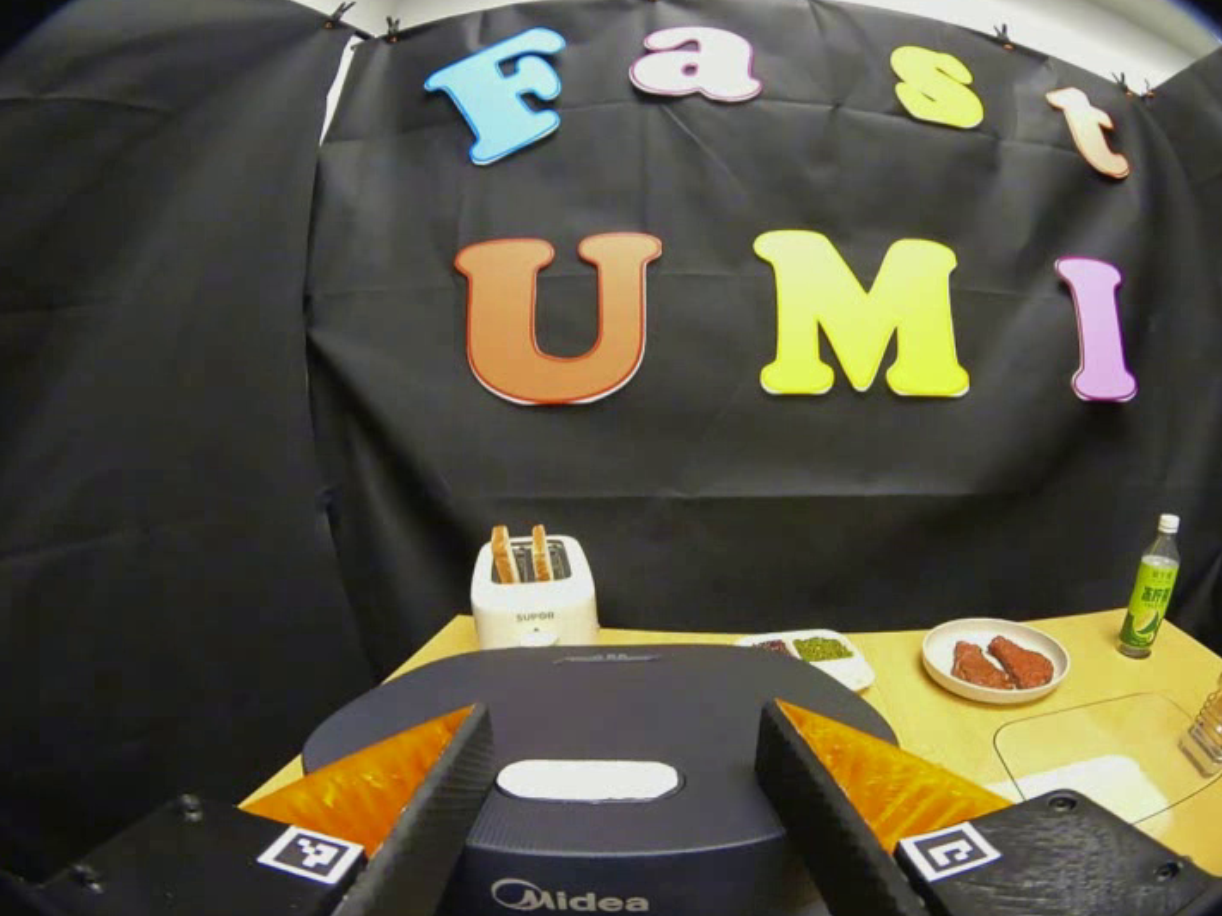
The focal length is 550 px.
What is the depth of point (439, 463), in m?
0.813
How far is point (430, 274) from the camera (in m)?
0.774
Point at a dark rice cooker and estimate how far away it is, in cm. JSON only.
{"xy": [595, 861], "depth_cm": 9.8}
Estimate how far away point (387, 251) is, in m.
0.759
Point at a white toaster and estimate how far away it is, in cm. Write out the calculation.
Location: (531, 595)
Edge pixels: (471, 593), (593, 589)
Apparent span = sqrt((593 - 471)**2 + (593 - 589)**2) = 122 px
True span ~ 11.9 cm
Distance = focal length * true span / apparent span = 550 * 11.9 / 122 = 53.6 cm
